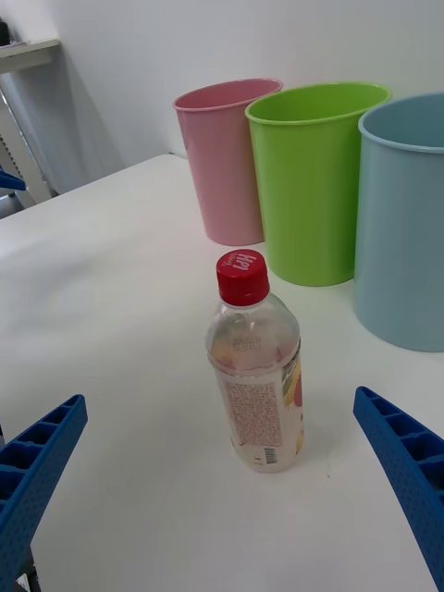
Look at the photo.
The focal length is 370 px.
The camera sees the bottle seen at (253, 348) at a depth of 22.9 centimeters.
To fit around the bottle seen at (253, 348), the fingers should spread 6.1 centimeters.
